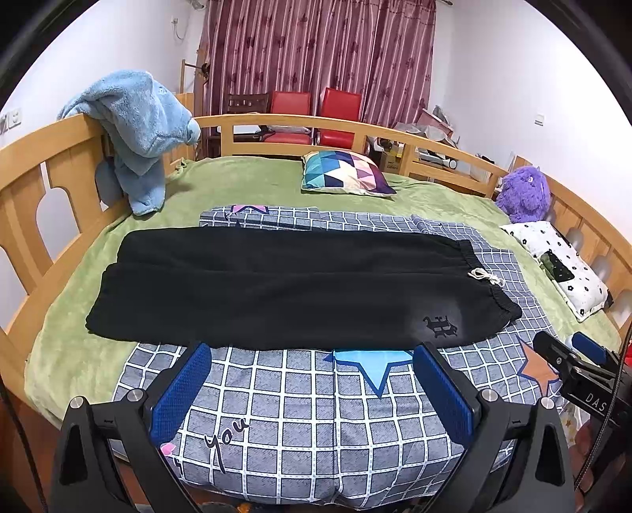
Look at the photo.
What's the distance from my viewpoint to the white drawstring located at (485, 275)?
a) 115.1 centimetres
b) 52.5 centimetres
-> b) 52.5 centimetres
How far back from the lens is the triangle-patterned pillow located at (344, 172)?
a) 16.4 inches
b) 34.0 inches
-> b) 34.0 inches
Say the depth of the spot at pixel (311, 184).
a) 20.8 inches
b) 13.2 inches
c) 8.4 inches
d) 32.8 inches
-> d) 32.8 inches
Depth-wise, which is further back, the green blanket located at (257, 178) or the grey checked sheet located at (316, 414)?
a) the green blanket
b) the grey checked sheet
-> a) the green blanket
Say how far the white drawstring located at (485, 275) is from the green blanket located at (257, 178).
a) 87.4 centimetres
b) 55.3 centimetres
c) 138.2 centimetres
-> a) 87.4 centimetres
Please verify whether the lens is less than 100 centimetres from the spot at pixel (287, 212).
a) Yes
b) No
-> a) Yes
